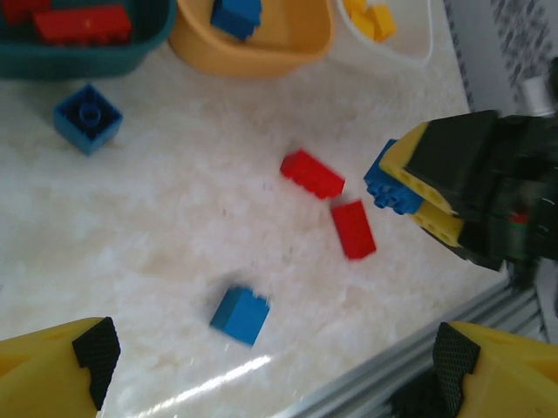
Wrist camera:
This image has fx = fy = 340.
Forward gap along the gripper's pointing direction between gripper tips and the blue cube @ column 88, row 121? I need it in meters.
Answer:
about 0.173 m
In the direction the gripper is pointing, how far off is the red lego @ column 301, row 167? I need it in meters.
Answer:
about 0.258 m
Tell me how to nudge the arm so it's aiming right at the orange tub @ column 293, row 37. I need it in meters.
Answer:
right by 0.019 m, up by 0.081 m
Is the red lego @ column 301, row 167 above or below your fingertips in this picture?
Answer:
above
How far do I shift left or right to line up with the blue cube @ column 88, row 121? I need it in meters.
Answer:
left by 0.132 m
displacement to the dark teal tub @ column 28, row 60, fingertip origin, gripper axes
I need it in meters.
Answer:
left by 0.159 m, up by 0.064 m, forward by 0.167 m
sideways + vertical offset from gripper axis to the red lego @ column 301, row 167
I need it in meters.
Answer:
right by 0.025 m, down by 0.039 m
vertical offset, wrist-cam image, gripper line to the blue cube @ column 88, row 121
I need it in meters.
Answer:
up by 0.024 m
